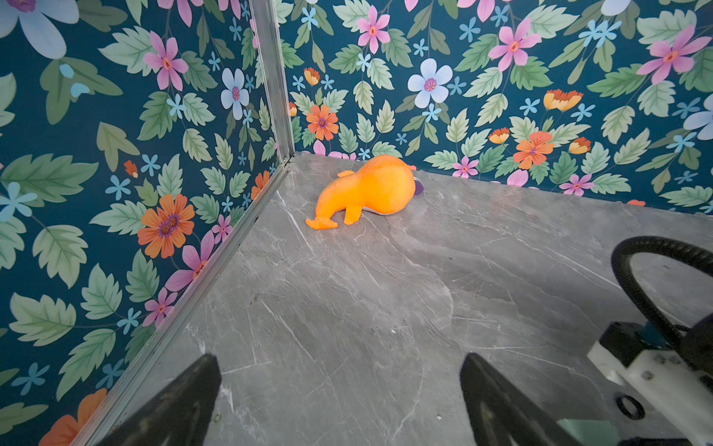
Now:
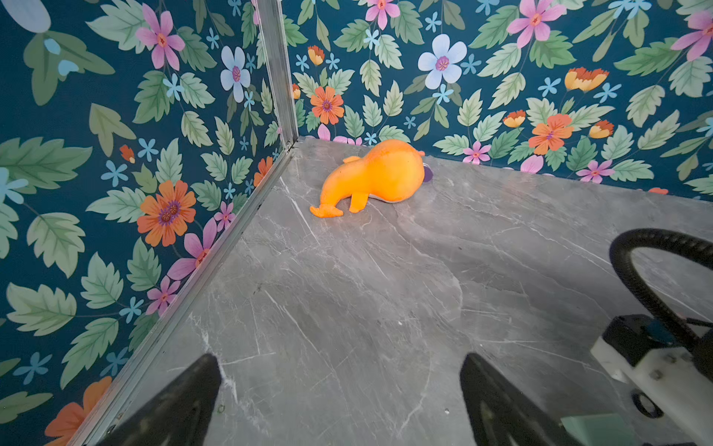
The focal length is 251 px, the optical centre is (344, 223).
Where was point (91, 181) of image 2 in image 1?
[96, 194]
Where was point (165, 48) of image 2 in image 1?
[170, 71]
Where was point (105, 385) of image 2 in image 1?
[100, 398]
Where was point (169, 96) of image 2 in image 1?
[172, 115]
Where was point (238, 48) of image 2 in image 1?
[238, 70]
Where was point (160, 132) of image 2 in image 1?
[162, 148]
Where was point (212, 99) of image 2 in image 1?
[212, 117]
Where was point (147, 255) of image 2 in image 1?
[146, 267]
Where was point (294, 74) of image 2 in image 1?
[291, 93]
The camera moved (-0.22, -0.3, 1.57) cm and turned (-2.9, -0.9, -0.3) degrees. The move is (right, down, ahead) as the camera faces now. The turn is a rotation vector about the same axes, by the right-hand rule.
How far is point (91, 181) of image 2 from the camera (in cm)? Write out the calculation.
In image 1: (96, 194)
Lens distortion: small
With the camera's turn undone = (96, 194) rotated by (2.9, 0.9, 0.3) degrees = (102, 180)
Parallax in x = 102 - 91 = 11 px
Pixels from centre = 102 - 344 = -242 px
Depth = (focal length * move right - pixels from centre * move ahead) / parallax = (251 * (-0.22) - (-242) * 1.57) / 11 = (-55.22 - (-379.94)) / 11 = 324.72 / 11 = 29.5 cm
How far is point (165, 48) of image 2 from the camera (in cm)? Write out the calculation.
In image 1: (170, 71)
Lens distortion: small, but non-square pixels can throw off triangulation
Estimated depth: about 34.3 cm
